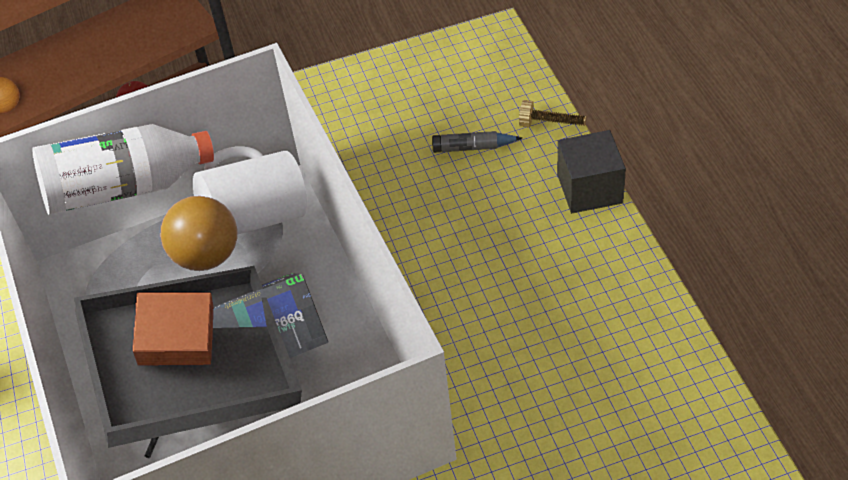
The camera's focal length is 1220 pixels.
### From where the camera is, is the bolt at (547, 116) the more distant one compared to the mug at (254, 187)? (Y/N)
Y

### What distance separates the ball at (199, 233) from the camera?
3.4 ft

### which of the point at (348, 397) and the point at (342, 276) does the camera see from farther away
The point at (342, 276)

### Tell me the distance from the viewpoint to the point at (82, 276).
4.1 ft

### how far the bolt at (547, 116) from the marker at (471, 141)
0.3 ft

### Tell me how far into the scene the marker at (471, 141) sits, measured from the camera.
4.2 ft

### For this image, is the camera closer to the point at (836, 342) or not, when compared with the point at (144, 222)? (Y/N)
N

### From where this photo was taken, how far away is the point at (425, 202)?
4.2 ft

